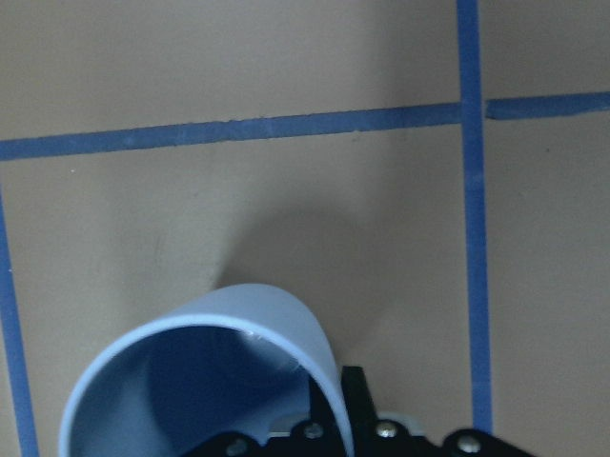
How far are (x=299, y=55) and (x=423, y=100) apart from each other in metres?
0.06

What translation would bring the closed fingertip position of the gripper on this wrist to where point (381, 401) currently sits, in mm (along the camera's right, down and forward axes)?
(25, 30, 64)

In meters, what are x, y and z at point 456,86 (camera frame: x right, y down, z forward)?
(0.069, -0.067, 0.208)

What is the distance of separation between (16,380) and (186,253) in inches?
4.44

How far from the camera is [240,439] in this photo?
106mm

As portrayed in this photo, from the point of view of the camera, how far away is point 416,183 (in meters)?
0.21

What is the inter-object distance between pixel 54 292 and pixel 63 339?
2.5cm

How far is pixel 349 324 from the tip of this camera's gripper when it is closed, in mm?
62

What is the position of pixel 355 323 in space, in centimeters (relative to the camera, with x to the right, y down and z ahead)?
(2.3, 4.8, 22.1)

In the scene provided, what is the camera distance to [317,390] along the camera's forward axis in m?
0.14

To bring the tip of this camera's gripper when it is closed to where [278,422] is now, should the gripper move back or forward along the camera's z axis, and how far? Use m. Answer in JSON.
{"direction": "back", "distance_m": 0.028}

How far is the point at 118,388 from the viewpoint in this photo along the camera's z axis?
0.511 feet

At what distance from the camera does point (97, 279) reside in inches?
8.72

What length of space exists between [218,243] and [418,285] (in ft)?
0.33

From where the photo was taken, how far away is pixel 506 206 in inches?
8.41

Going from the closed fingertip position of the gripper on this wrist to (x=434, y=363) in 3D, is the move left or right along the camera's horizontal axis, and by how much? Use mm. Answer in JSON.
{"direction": "right", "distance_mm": 51}

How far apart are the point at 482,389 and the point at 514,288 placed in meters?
0.05

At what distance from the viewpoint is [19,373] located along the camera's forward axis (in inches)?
8.94

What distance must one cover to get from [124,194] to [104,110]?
1.62 inches

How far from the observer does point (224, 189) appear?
0.706 ft

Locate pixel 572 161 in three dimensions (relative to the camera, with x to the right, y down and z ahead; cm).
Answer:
(12.6, -3.2, 21.1)

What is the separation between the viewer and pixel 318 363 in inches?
5.36
